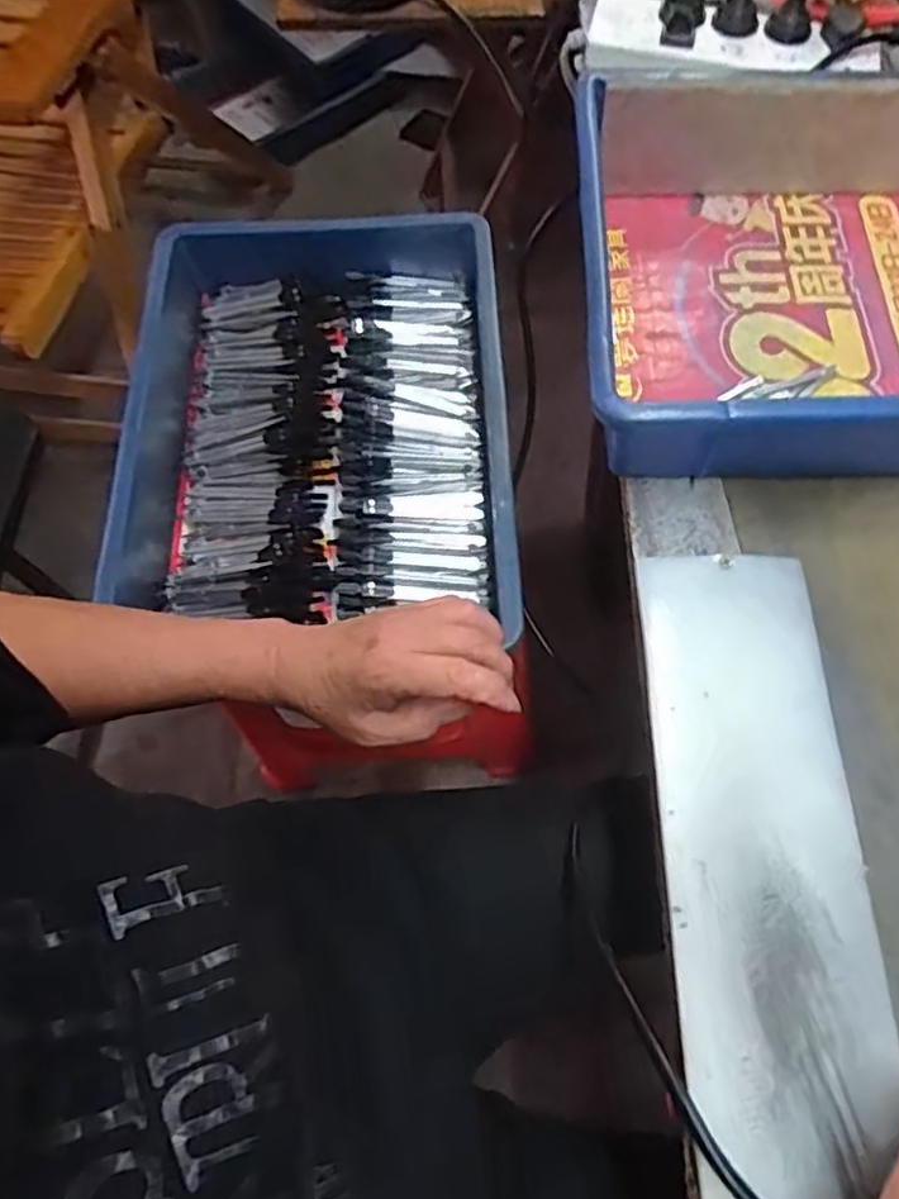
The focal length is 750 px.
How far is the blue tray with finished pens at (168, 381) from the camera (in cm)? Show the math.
Endpoints: (92, 589), (522, 589)
Real span ≈ 34.8 cm
Apparent span = 522 - 92 = 430 px
Distance from the camera = focal length · real span / apparent span = 750 · 34.8 / 430 = 60.7 cm
